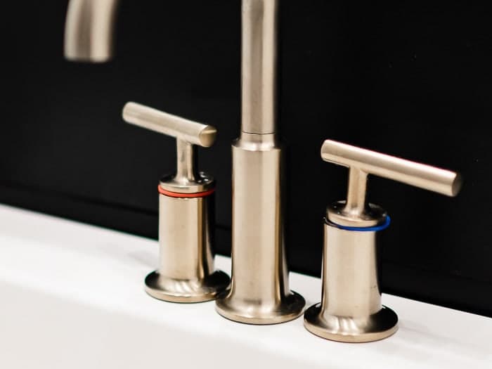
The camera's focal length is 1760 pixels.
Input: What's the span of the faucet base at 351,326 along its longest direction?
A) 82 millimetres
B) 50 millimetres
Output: B) 50 millimetres
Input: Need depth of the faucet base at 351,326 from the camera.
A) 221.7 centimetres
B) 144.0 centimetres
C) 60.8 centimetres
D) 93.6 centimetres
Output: D) 93.6 centimetres
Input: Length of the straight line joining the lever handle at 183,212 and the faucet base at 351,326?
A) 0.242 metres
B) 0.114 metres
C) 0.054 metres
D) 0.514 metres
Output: B) 0.114 metres
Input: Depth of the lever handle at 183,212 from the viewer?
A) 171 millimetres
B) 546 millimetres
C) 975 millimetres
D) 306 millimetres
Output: C) 975 millimetres
